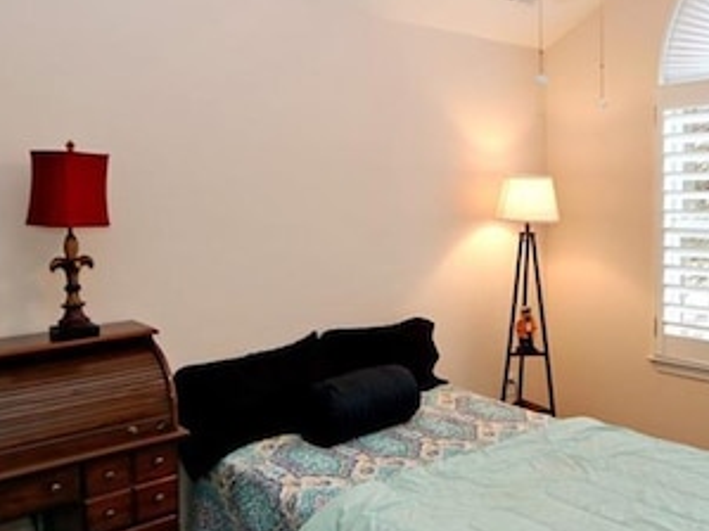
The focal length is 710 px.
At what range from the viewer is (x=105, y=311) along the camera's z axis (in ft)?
9.76

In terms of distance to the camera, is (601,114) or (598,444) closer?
(598,444)

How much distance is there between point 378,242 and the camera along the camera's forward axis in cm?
384

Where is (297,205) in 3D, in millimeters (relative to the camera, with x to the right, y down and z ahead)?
(-267, -306, 3506)

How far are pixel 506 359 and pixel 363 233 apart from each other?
1393 mm

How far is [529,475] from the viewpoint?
2.58 m

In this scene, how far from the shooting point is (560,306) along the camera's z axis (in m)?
4.55

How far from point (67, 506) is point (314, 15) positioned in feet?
7.73

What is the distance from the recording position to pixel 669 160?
3.83 m

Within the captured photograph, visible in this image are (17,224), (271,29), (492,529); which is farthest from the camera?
(271,29)

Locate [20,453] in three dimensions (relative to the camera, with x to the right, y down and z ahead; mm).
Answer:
(-1034, 577, 2394)

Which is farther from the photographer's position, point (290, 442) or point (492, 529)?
point (290, 442)

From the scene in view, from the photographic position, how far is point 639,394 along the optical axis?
4131 millimetres

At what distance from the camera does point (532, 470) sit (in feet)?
8.61

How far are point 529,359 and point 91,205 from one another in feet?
9.93

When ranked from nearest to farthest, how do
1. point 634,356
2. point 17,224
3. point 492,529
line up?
1. point 492,529
2. point 17,224
3. point 634,356

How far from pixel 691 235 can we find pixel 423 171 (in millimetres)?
1522

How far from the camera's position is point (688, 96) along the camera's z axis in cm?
371

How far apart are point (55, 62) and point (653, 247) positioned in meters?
3.16

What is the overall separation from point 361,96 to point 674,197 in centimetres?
183

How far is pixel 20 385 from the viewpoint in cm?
248

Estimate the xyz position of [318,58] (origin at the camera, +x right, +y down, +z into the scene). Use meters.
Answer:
(-0.17, -1.04, 3.50)

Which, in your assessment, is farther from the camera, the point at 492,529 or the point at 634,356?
the point at 634,356
